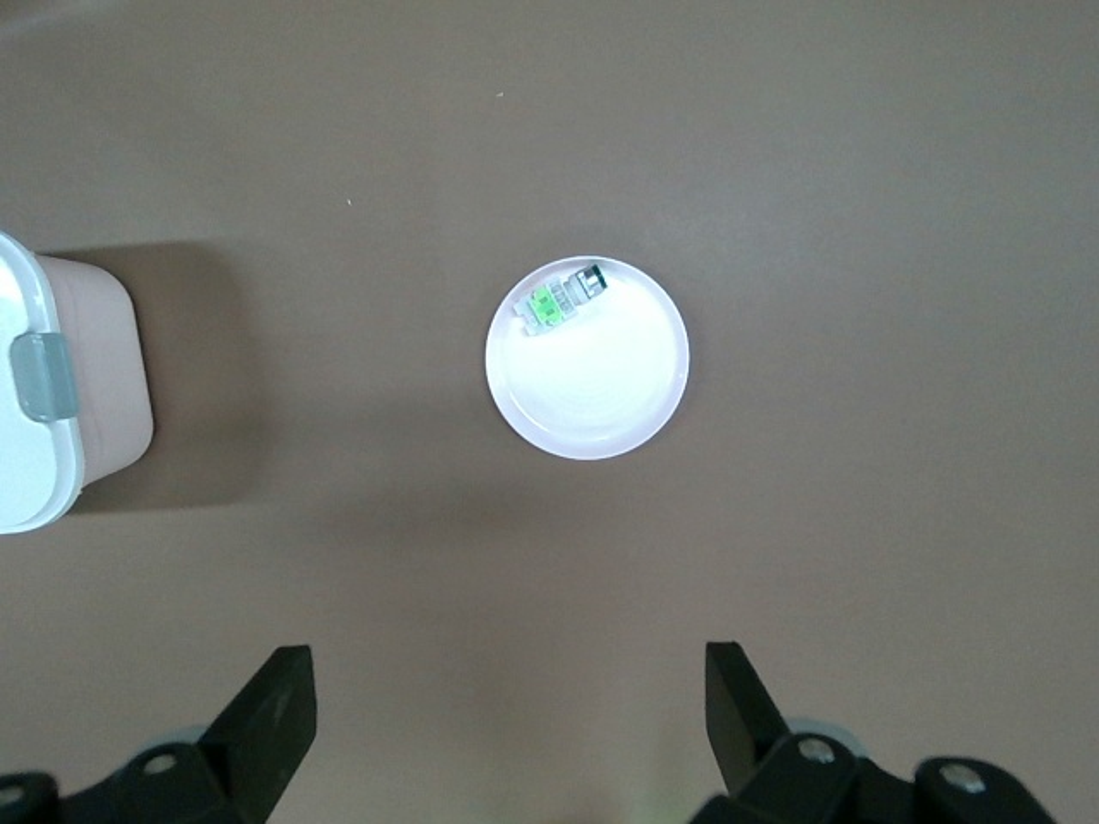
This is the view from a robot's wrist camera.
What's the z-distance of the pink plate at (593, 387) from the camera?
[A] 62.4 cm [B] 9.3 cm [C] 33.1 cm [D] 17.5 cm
[A]

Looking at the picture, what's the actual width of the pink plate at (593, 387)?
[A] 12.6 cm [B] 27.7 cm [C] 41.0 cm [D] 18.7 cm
[D]

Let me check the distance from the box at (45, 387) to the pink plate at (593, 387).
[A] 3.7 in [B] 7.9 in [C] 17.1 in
[C]

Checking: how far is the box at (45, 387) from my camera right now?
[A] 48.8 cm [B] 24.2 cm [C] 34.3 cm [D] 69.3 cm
[A]

